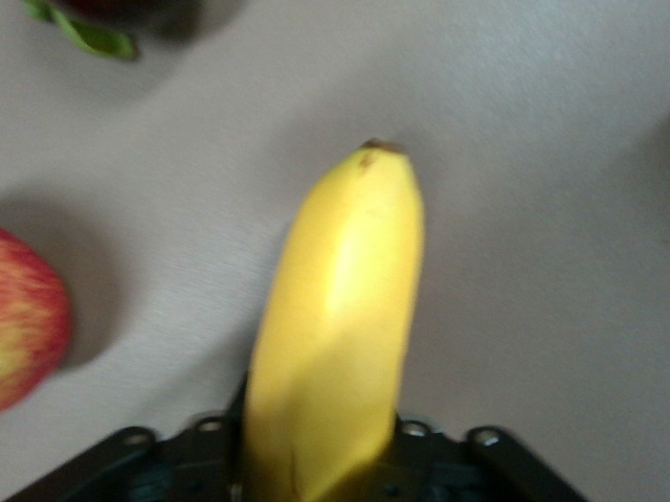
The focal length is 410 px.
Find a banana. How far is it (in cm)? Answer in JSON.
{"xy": [331, 344], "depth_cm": 10.3}
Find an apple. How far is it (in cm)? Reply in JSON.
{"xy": [36, 324], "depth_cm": 12.5}
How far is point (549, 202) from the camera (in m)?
0.15
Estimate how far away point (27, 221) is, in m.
0.16
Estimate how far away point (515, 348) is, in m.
0.16
